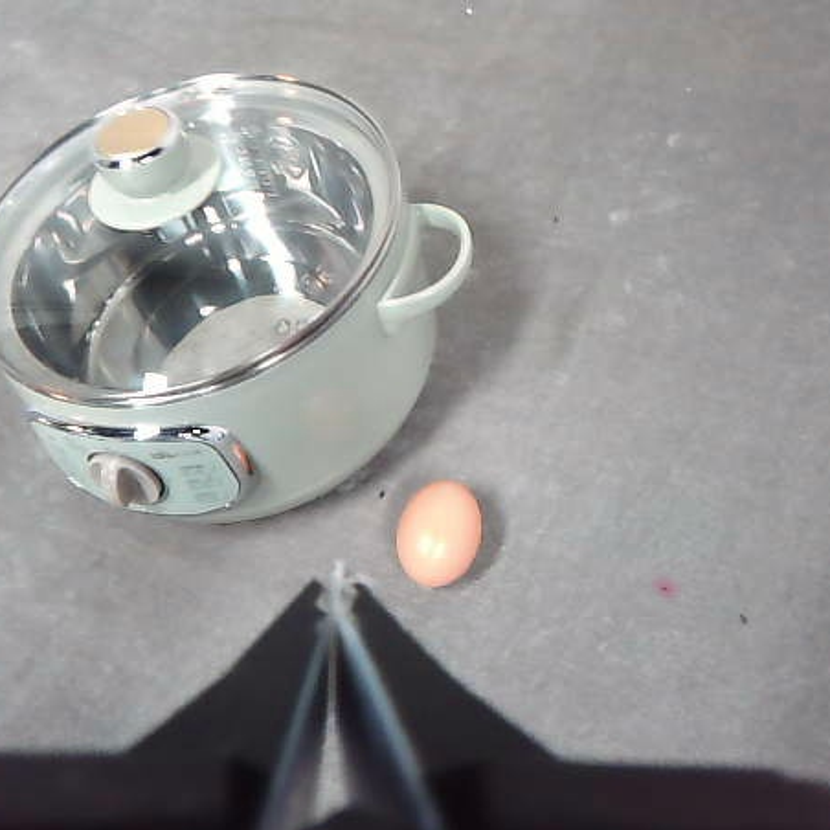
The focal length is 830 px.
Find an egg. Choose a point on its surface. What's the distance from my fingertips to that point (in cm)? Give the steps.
Where the fingertips would meet: at (342, 598), depth ≈ 13.4 cm
Egg: at (441, 524), depth ≈ 41.6 cm
Ahead = object depth - fingertip depth = 41.6 - 13.4 = 28.2 cm
Right of the fingertips ≈ 5.0 cm
Down from the fingertips ≈ 1.7 cm
Distance = √(ahead² + right² + down²) = √(28.2² + 5.0² + 1.7²) = 28.7 cm
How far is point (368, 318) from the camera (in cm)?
39.7
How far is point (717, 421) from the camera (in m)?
0.452
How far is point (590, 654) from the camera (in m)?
0.401
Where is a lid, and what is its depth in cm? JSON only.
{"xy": [215, 274], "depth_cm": 53.5}
